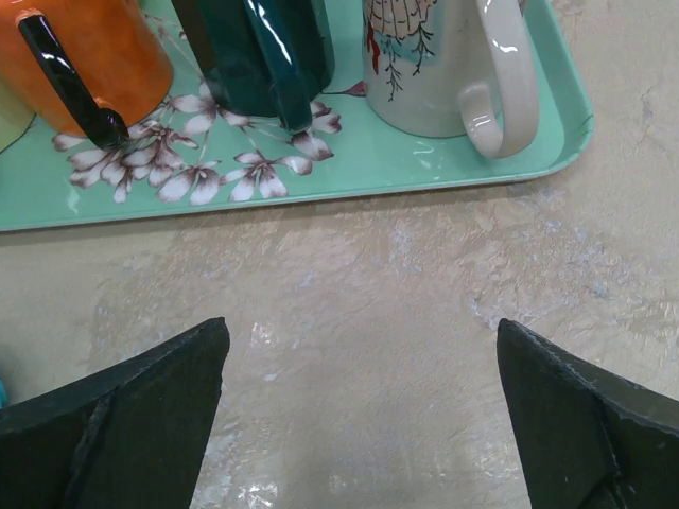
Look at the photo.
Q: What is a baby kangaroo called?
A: A joey
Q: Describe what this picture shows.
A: Several mugs stand on a light green floral tray on a mottled beige surface, with two dark gripper fingers in the foreground.
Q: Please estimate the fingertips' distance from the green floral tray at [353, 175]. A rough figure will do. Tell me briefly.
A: Straight-line range from the fingertips to the green floral tray at [353, 175]: 14 cm.
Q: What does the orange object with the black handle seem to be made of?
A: Glazed ceramic
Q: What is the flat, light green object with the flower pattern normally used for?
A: It is normally used for carrying or serving food and drinks.
